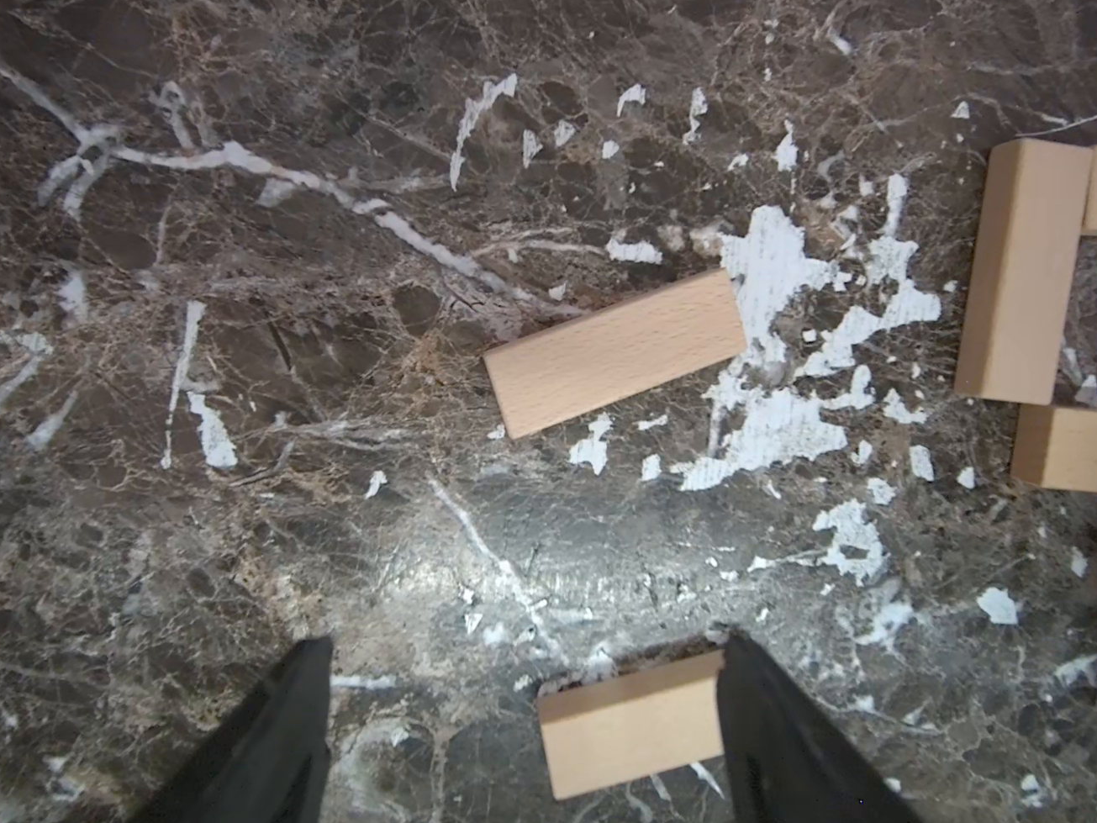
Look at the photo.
What is the maximum extent of the block at 580,366 (inches)? Roughly is fine. Answer in JSON. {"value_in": 3}
The block at 580,366 — how wide is it in reality (inches)? Roughly is fine. Answer in JSON. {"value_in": 1}
